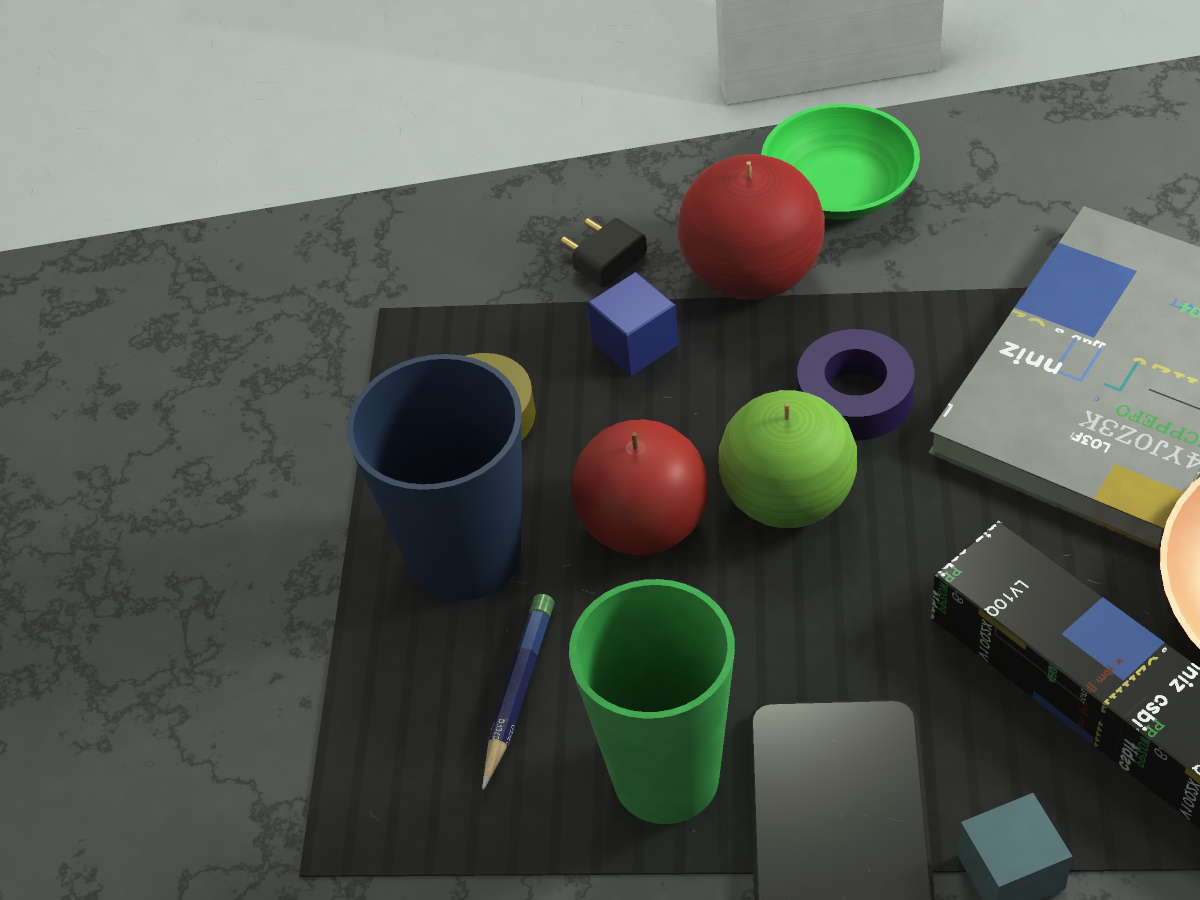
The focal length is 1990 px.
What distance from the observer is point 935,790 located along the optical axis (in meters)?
0.89

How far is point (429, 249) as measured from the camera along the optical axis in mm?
1136

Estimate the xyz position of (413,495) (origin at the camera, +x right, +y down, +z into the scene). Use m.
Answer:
(-0.084, 0.020, 0.895)

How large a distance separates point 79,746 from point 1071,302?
54.9 cm

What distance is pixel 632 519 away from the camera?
945 mm

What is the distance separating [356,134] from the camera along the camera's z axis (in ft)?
8.48

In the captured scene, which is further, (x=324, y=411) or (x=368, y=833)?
(x=324, y=411)

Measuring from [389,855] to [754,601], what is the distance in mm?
213

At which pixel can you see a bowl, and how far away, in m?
[848, 156], 1.150 m

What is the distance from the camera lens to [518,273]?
1.12 metres

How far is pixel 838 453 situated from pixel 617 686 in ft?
0.54

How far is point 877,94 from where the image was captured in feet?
8.37

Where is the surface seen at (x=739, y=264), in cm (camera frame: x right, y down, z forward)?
(7.3, -9.7, 104.2)

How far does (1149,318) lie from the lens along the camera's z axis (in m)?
1.03

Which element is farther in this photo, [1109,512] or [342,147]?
[342,147]

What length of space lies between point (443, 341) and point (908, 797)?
37.1 cm

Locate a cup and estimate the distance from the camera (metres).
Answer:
(656, 671), 0.885 metres

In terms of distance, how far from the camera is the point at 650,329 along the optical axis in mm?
1046

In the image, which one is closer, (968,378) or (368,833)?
(368,833)
